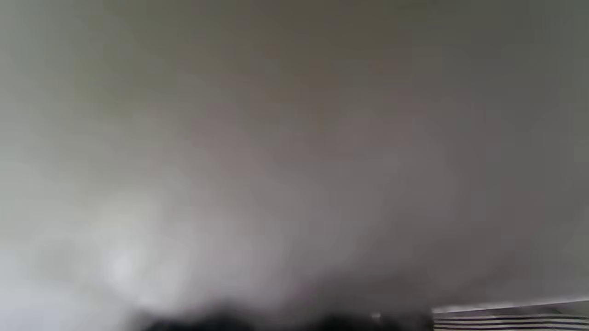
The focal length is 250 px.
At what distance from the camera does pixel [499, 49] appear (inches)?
4 inches.
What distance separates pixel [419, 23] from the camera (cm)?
10 centimeters.
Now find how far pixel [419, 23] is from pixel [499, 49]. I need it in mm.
37 millimeters.
